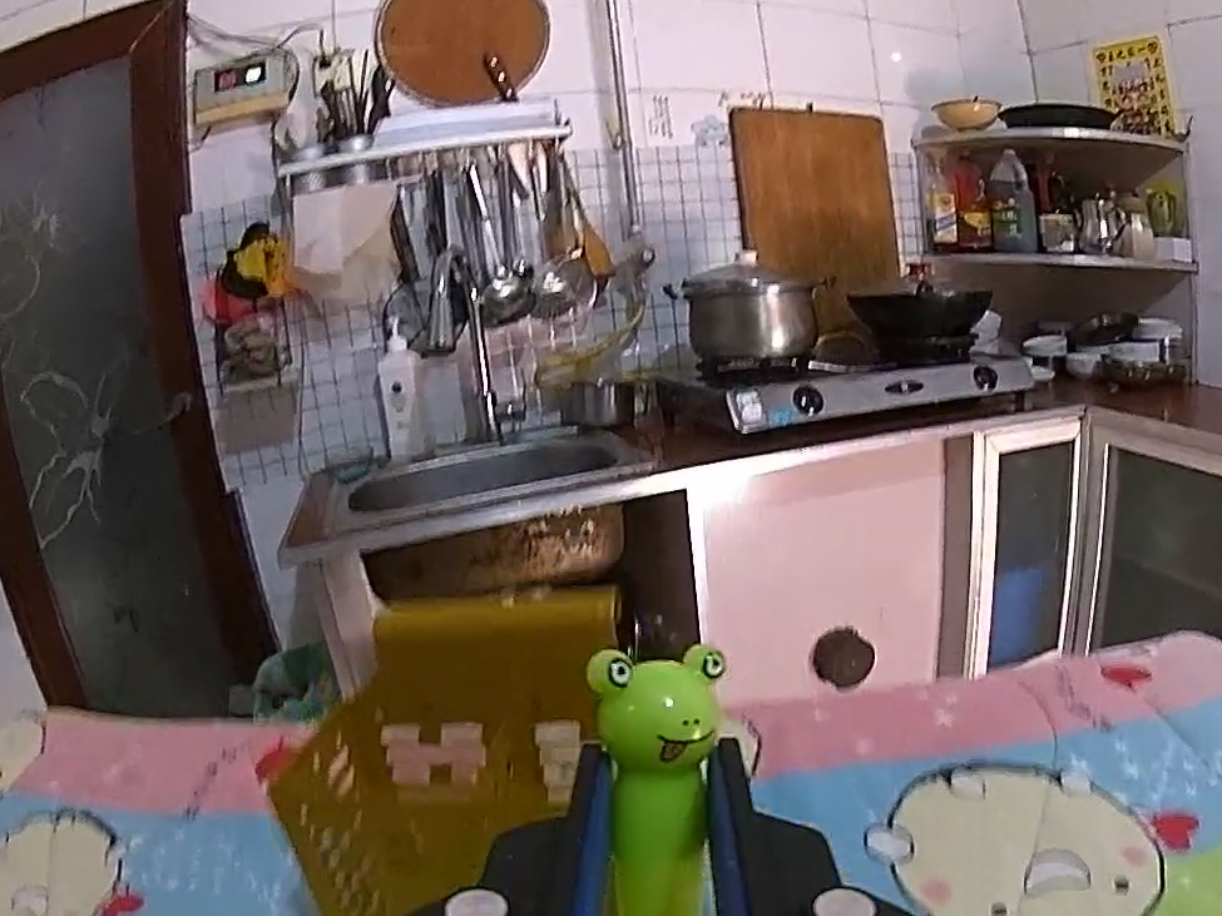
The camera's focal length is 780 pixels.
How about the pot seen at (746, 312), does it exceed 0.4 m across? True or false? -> False
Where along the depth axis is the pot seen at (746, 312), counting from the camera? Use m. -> 1.32 m
